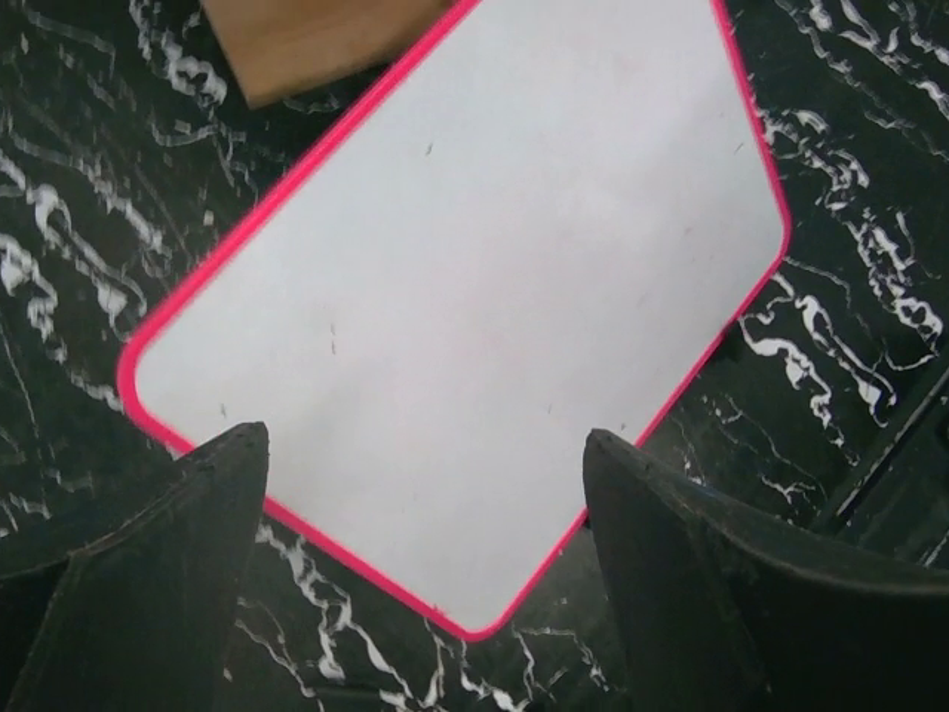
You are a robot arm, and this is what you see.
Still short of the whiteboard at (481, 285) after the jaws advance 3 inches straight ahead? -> Yes.
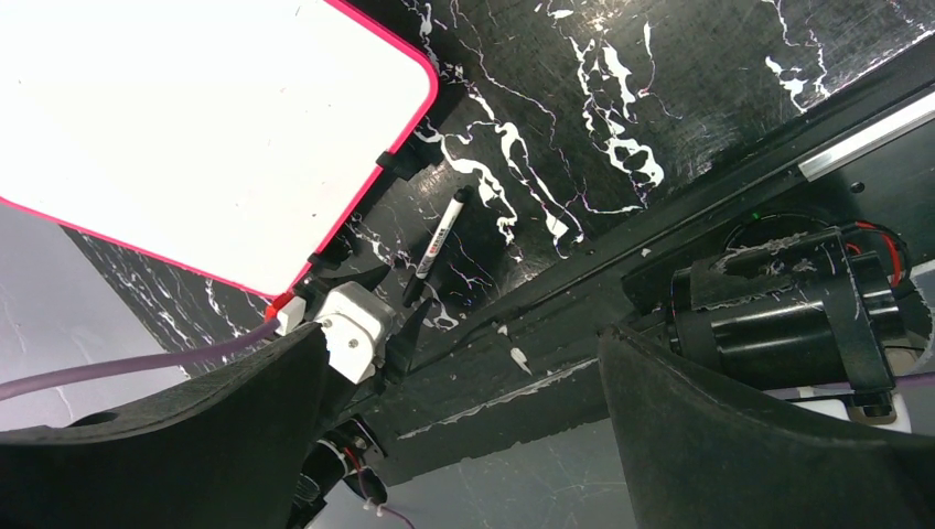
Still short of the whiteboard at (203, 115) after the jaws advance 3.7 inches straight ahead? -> Yes.
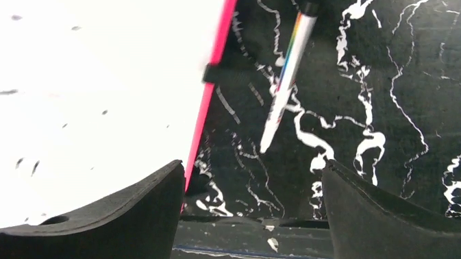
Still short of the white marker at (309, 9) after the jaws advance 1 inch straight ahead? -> Yes.
